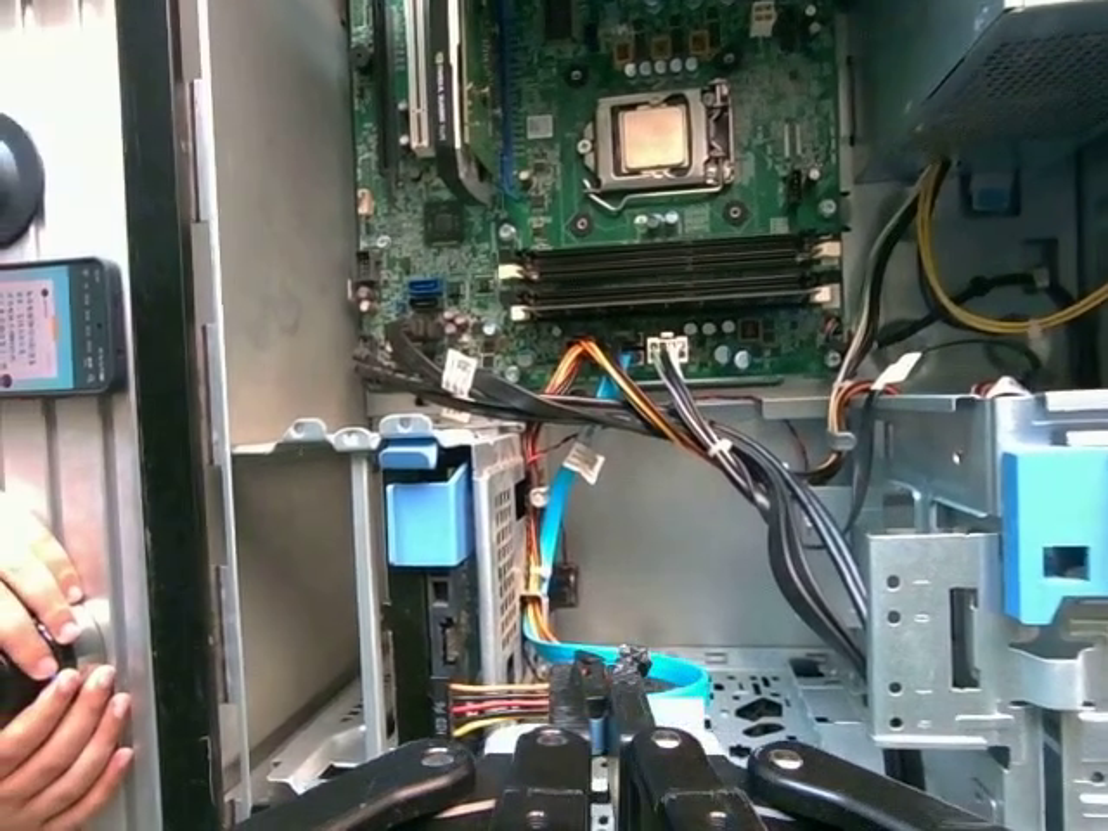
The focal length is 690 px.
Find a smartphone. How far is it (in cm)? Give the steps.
Pixel: (59, 326)
Endpoints: (62, 260), (62, 395)
Span in the image = 395 - 260 = 135 px
Actual span ≈ 7.9 cm
Depth = focal length · actual span / span in the image = 690 · 7.9 / 135 = 40.4 cm
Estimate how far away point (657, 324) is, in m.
0.334
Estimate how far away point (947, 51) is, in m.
0.220
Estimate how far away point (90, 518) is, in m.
0.412
